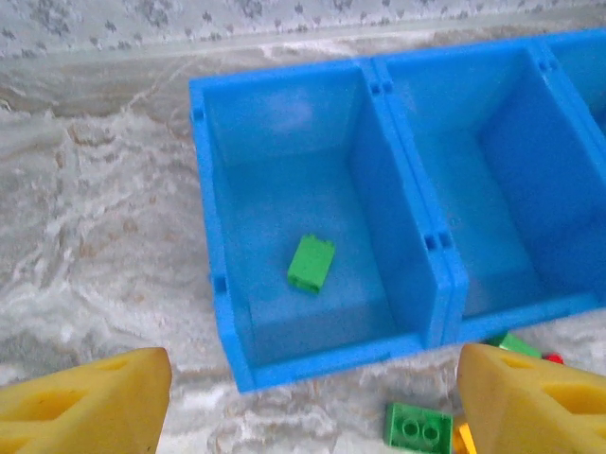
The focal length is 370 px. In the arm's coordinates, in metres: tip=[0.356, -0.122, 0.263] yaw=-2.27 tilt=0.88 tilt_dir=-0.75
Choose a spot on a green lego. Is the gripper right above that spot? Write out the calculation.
Green lego: pixel (418, 427)
Spot straight below the gripper: (297, 390)
Offset right in the picture ~ 0.094 m
Offset up in the picture ~ -0.028 m
Picture right, in the arm's axes = (cos(yaw), sin(yaw)) = (cos(-2.27), sin(-2.27)) = (-0.644, -0.765)
Picture up, in the arm's axes = (-sin(yaw), cos(yaw)) = (0.765, -0.644)
Move = offset right * picture right + offset up * picture up = 0.094 * (-0.644, -0.765) + (-0.028) * (0.765, -0.644) = (-0.082, -0.054) m
New position = tip + move = (0.356, -0.122) + (-0.082, -0.054) = (0.274, -0.176) m
Distance to move = sqrt((-0.082)**2 + (-0.054)**2) = 0.098 m
Lined up (within 0.02 m)? 0.098 >= 0.02, so no
